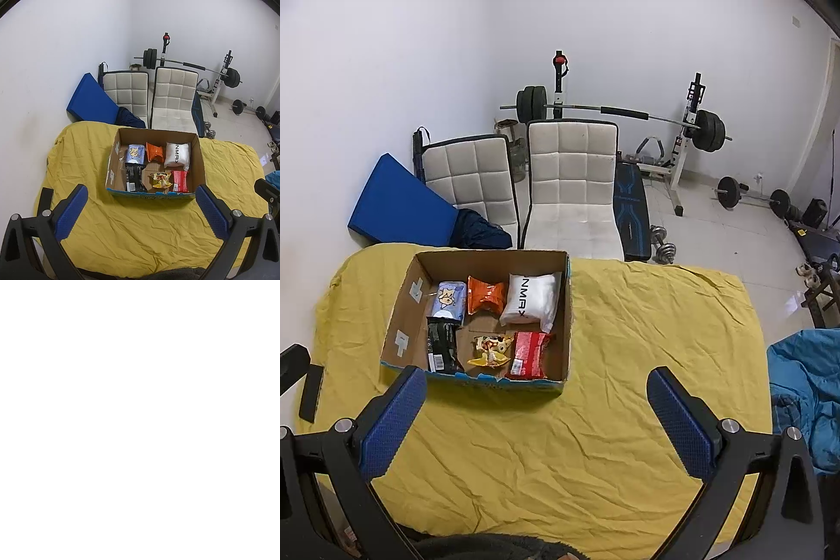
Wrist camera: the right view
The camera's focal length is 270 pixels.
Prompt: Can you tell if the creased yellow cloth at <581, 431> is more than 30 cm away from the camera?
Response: Yep.

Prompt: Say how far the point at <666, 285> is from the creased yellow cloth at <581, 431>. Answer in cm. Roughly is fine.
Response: Approx. 38 cm.

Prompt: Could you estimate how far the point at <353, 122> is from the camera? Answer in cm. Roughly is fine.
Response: Approx. 50 cm.

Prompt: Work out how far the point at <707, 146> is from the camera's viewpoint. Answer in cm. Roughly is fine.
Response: Approx. 148 cm.

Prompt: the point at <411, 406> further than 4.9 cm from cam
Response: Yep.

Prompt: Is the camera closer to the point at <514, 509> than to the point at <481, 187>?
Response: Yep.

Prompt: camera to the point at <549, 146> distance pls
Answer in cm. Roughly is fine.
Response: Approx. 102 cm.

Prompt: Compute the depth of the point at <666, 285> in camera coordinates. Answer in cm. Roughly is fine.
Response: Approx. 60 cm.

